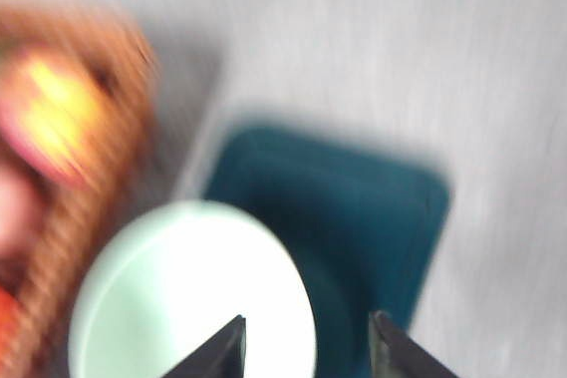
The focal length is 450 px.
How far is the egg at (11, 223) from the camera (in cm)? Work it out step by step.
Real size ~ 6.2 cm
Endpoints: (11, 166), (11, 257)
Size in the image = 257 - 166 = 91 px
Distance = focal length * real size / size in the image = 450 * 6.2 / 91 = 30.7 cm
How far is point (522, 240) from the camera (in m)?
0.243
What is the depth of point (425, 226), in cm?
25.2
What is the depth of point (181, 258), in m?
0.240
